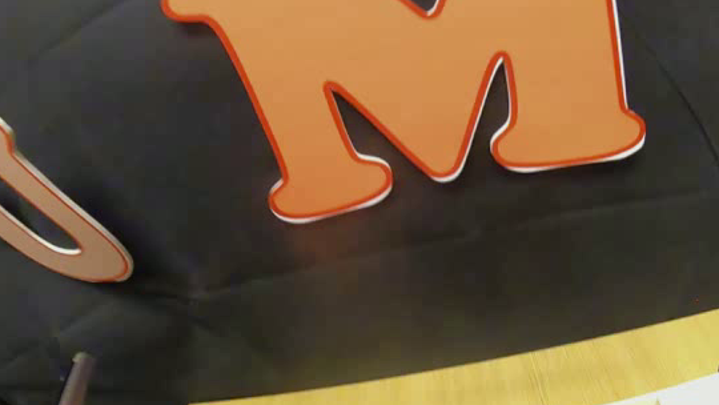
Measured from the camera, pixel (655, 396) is twelve inches away.
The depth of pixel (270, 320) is twenty-one inches.
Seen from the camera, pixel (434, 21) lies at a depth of twelve inches.
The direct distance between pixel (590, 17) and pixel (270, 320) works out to twenty-one inches.
